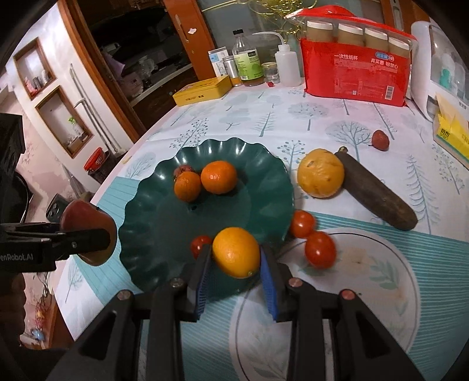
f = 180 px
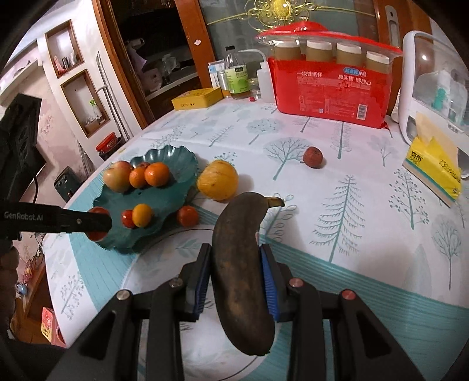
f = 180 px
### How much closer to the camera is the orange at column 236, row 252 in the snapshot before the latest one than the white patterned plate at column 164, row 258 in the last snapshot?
4.1in

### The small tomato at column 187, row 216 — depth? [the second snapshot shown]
approximately 8.7in

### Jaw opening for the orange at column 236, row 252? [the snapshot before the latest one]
approximately 1.2in

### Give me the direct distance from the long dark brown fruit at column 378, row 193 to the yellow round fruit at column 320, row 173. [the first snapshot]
approximately 2.8in

